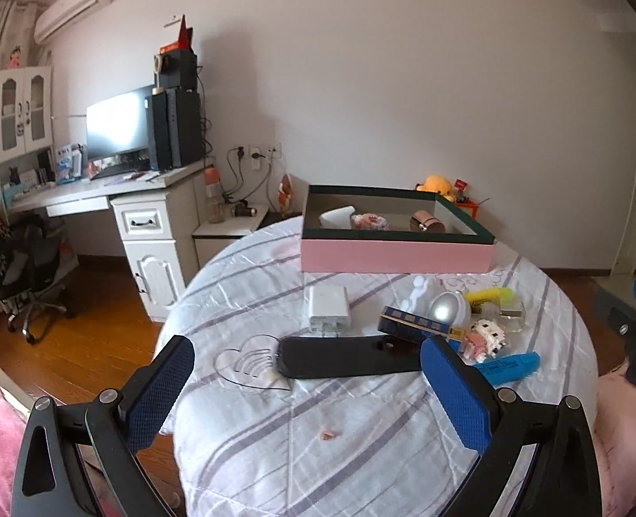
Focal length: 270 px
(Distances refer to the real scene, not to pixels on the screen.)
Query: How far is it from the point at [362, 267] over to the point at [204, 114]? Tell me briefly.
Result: About 1.349 m apart.
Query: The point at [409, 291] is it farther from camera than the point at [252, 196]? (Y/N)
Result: N.
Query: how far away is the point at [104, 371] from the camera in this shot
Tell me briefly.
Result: Depth: 0.887 m.
